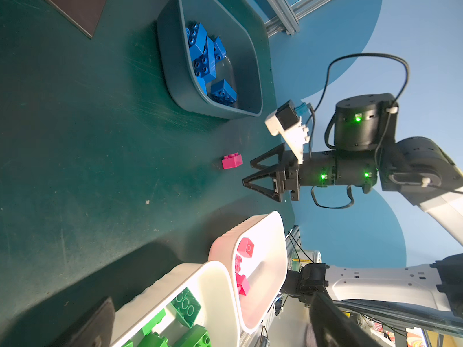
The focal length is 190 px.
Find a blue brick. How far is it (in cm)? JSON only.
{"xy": [220, 52], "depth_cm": 36.8}
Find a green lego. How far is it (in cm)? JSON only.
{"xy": [185, 305], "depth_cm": 27.2}
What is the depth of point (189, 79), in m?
0.265
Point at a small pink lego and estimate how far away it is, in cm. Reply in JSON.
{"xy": [232, 160], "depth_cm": 39.4}
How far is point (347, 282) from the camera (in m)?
0.443
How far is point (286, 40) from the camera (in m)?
0.683
